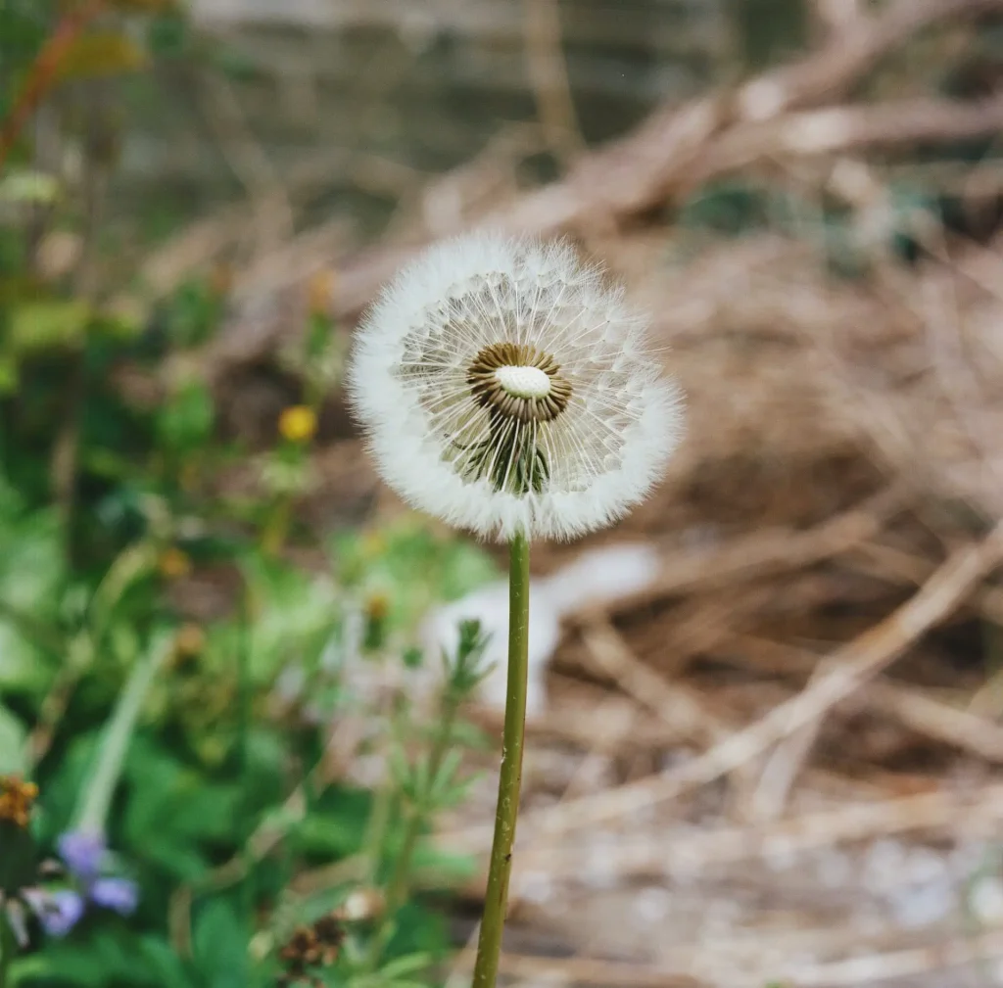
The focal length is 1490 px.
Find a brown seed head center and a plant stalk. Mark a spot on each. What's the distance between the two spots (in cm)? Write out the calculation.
Brown seed head center: pixel (510, 370), depth ≈ 18.6 cm
Plant stalk: pixel (119, 739), depth ≈ 30.5 cm
Difference across the image ≈ 10.3 cm
Depth difference = 30.5 - 18.6 = 11.9 cm
Total distance = √(difference across the image² + depth difference²) = √(10.3² + 11.9²) = 15.7 cm
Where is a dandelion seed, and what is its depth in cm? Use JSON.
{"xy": [511, 390], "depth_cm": 18.3}
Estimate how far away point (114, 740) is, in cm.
30.4
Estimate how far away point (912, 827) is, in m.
0.395
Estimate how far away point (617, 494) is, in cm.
19.0
